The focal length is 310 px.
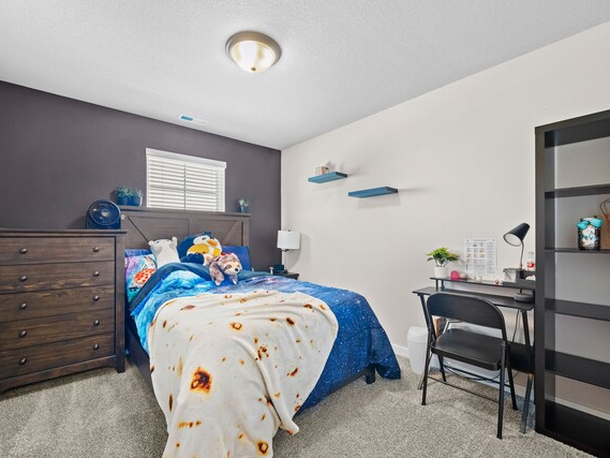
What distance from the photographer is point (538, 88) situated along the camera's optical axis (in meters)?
2.29

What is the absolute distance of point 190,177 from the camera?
3.88 metres

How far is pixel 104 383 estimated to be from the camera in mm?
2443

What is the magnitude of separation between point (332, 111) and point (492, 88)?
149 centimetres

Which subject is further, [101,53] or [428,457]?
[101,53]

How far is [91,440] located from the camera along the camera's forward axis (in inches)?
69.8

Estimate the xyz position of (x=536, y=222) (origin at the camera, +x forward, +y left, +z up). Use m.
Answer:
(1.91, -1.44, 0.04)

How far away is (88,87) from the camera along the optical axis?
2784mm

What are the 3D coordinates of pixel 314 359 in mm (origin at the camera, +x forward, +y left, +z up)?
(1916, -61, -817)

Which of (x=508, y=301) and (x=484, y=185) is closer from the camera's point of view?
(x=508, y=301)

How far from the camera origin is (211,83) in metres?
2.73

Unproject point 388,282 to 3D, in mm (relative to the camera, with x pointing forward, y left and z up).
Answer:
(3275, -894, -572)

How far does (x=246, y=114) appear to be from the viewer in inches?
134

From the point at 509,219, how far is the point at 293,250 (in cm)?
279

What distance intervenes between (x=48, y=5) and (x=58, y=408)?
2.57 meters

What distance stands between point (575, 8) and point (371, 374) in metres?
2.81

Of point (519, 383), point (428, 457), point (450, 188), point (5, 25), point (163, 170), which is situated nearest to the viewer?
point (428, 457)

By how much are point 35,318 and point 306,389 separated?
7.03ft

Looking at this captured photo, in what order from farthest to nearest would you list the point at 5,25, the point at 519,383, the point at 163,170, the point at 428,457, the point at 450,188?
the point at 163,170, the point at 450,188, the point at 519,383, the point at 5,25, the point at 428,457

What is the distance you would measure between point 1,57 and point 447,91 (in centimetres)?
365

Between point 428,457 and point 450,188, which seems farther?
point 450,188

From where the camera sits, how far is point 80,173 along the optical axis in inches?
121

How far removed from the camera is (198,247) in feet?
11.1
